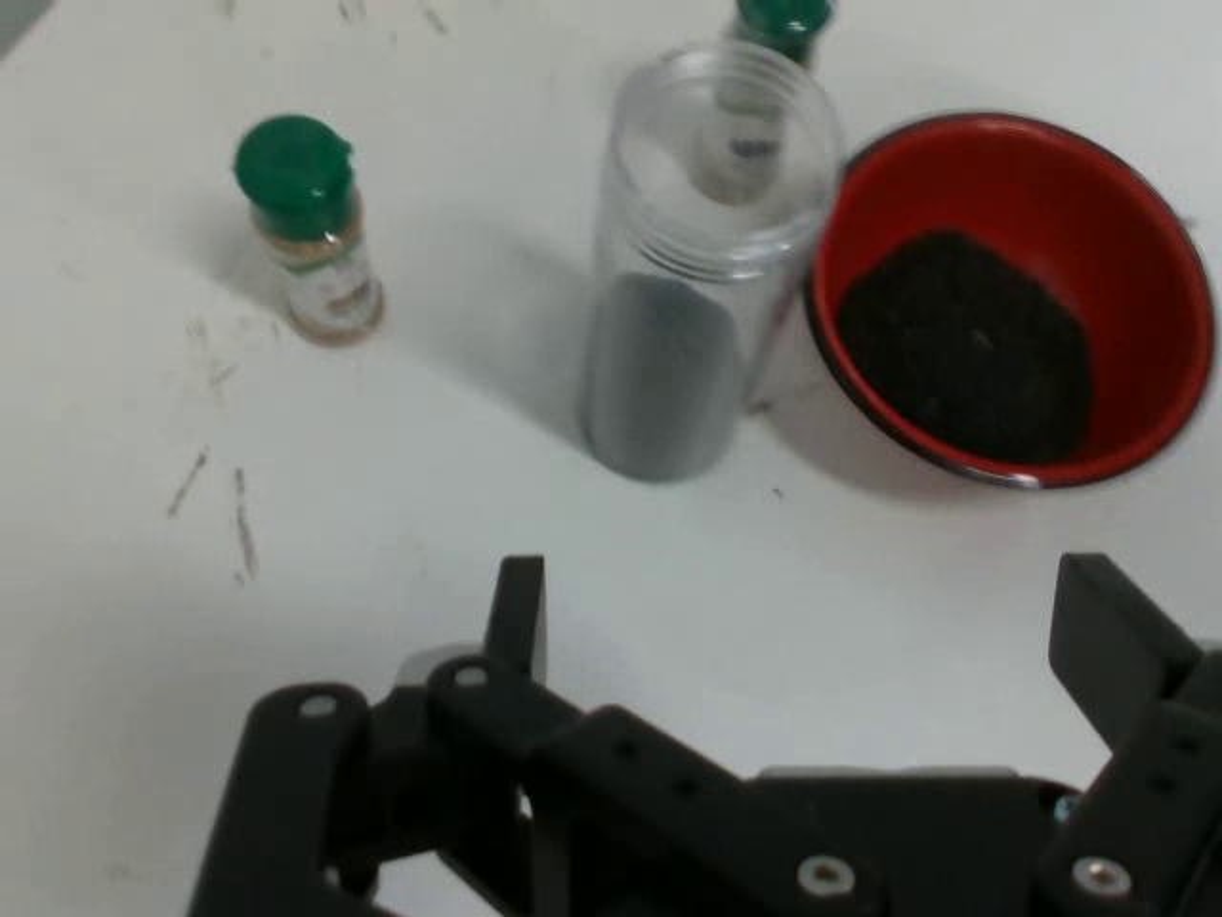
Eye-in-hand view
[request] Scanning the image column by column from right to left, which do you reach first, the jar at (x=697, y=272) or the spice bottle at (x=294, y=170)?
1) the jar
2) the spice bottle
[reply] 1
[request] Taking x to grow rightward, would the offset dx = x_object - x_centre for the spice bottle at (x=294, y=170) be negative or positive?
1) negative
2) positive
[reply] 1
[request] Turned upside down by a half turn, would the image show the red bowl at (x=1024, y=186) in its left half?
1) yes
2) no
[reply] 1
[request] Where should a text box go to avoid covering the red bowl at (x=1024, y=186), left or right?
1) right
2) left
[reply] 2
